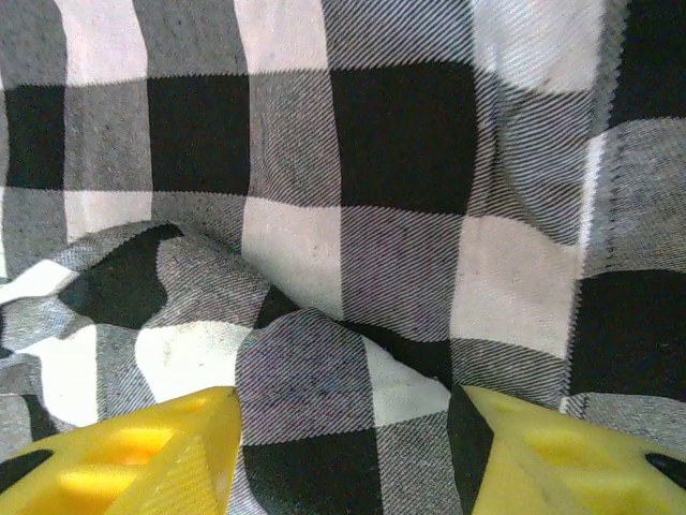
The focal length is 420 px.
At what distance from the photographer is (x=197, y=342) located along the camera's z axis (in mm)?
126

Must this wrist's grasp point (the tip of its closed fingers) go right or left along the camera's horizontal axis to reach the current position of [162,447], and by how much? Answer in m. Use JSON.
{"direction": "left", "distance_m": 0.029}

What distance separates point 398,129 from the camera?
115mm

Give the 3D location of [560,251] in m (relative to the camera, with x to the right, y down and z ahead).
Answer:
(0.058, -0.002, 0.110)

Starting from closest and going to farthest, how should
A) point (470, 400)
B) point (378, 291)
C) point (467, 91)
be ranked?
point (470, 400) < point (467, 91) < point (378, 291)

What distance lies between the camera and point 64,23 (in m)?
0.152

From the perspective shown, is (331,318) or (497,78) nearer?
(497,78)

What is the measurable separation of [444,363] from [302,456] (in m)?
0.051

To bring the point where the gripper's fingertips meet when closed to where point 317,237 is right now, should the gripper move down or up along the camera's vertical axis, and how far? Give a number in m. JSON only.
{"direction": "up", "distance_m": 0.040}

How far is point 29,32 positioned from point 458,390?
196mm

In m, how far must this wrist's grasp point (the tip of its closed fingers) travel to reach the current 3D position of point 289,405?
0.031

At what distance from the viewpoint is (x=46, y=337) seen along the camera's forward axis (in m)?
0.166

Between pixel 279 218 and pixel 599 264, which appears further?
pixel 279 218

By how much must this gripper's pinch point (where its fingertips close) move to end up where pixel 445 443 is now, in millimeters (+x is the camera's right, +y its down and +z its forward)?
(28, 18, 22)

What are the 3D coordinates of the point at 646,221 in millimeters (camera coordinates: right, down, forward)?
(73, -9, 100)

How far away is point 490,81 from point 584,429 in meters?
0.077

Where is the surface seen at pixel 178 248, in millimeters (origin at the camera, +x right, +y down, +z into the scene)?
(-55, -3, 143)

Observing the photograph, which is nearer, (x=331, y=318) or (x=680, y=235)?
(x=680, y=235)

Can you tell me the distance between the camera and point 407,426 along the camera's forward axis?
4.63 inches

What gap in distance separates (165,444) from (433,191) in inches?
3.52

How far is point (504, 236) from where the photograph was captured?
118mm

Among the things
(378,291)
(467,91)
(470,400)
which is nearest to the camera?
(470,400)

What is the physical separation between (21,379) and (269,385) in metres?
0.143

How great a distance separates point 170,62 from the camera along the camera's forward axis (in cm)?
14.3

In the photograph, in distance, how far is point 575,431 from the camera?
2.76 inches

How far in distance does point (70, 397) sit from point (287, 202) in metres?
0.125

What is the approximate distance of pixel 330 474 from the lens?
0.119m
